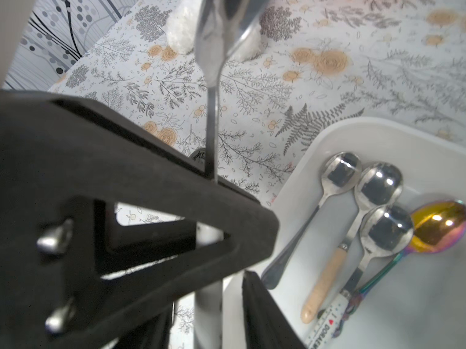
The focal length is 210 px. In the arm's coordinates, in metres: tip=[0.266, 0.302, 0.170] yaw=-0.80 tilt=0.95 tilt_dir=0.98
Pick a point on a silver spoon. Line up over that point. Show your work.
Silver spoon: pixel (386, 232)
Where the gripper would land: (209, 283)
Error right in the picture ≈ 0.133 m
Error up in the picture ≈ 0.038 m
Picture right, in the arm's axes = (cos(yaw), sin(yaw)) = (cos(-0.80), sin(-0.80)) = (0.697, -0.717)
Picture up, in the arm's axes = (-sin(yaw), cos(yaw)) = (0.717, 0.697)
Move = error right * picture right + error up * picture up = 0.133 * (0.697, -0.717) + 0.038 * (0.717, 0.697) = (0.120, -0.069) m
Target = tip + move = (0.266, 0.302) + (0.120, -0.069) = (0.386, 0.233) m
Distance to move = sqrt(0.120^2 + (-0.069)^2) = 0.138 m
Lined up before the move (within 0.02 m)? 0.138 >= 0.02, so no
